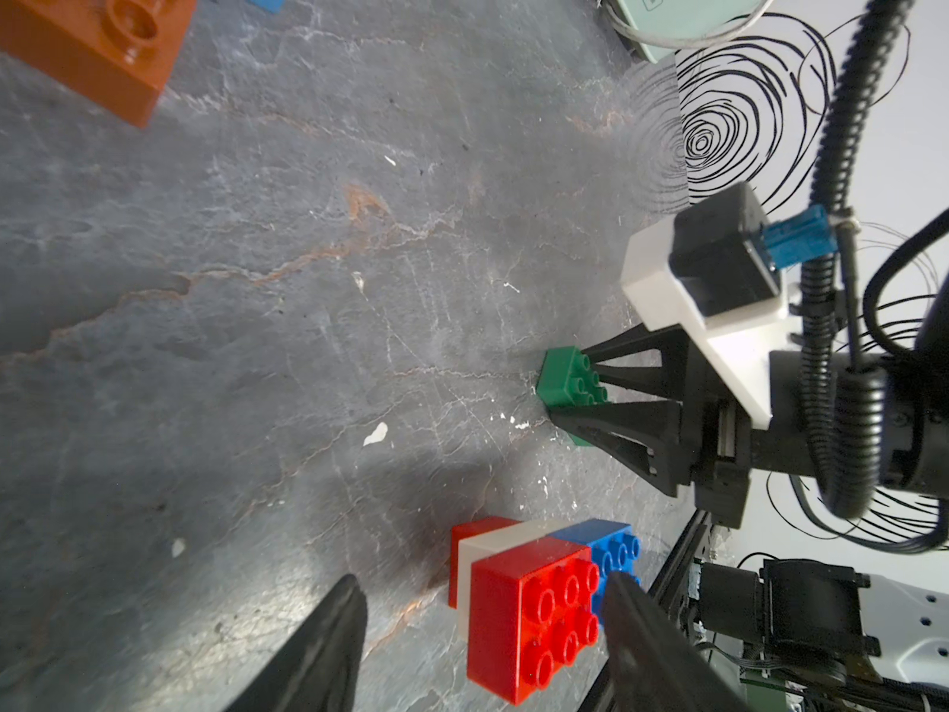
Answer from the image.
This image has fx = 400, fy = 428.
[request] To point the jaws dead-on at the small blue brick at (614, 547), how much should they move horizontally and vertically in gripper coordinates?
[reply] 5.5 centimetres right / 5.1 centimetres down
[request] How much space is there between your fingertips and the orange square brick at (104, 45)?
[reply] 13.8 centimetres
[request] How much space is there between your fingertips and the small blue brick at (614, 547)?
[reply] 9.2 centimetres
